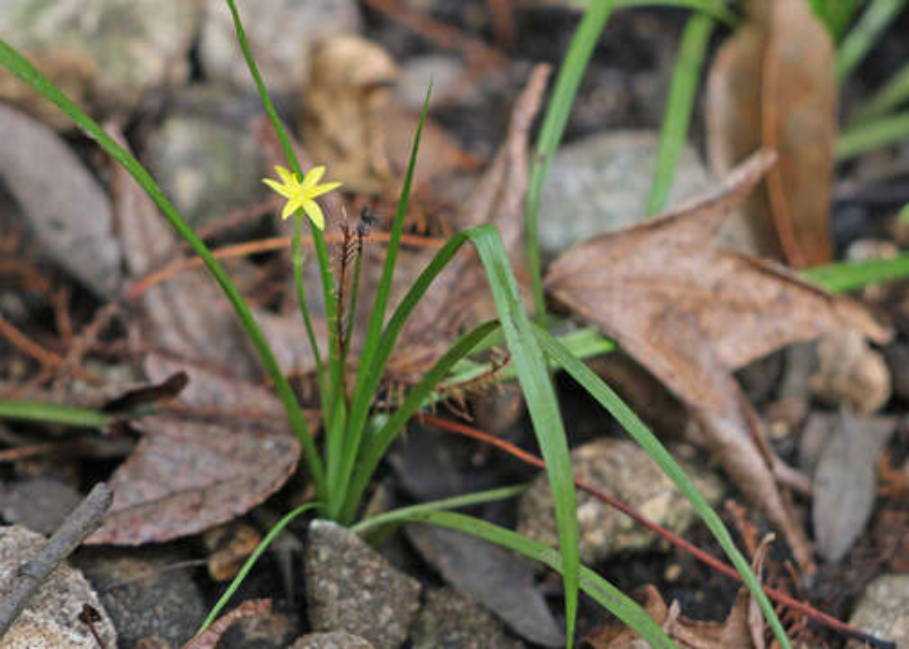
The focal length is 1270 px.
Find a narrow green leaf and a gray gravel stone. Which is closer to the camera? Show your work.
Narrow green leaf: pixel (376, 330), depth ≈ 23.6 cm
Gray gravel stone: pixel (624, 485), depth ≈ 27.8 cm
Depths: 23.6 < 27.8
Answer: narrow green leaf
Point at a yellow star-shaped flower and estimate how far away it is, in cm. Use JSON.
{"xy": [302, 191], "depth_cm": 22.2}
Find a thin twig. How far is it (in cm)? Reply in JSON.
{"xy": [258, 247], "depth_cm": 29.1}
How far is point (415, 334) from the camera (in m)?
0.276
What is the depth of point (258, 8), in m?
0.371
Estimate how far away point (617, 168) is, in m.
0.339
